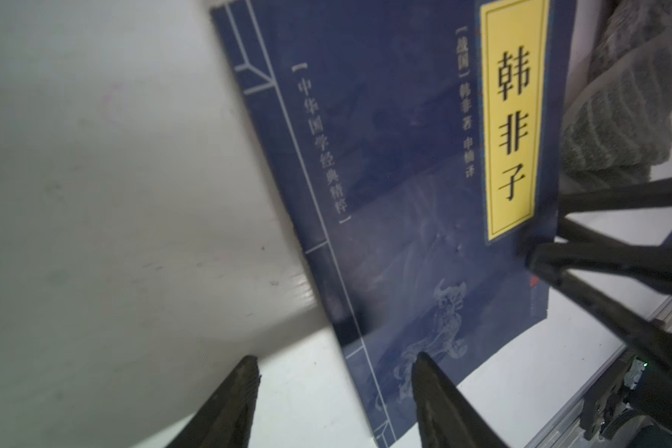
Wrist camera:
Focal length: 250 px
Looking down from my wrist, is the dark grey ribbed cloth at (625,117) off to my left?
No
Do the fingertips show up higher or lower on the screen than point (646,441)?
Higher
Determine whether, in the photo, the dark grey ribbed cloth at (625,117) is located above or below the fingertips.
Above
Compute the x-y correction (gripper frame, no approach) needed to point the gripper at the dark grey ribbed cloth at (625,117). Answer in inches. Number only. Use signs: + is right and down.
(6.7, -2.9)
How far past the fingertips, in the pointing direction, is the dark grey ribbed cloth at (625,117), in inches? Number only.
3.9
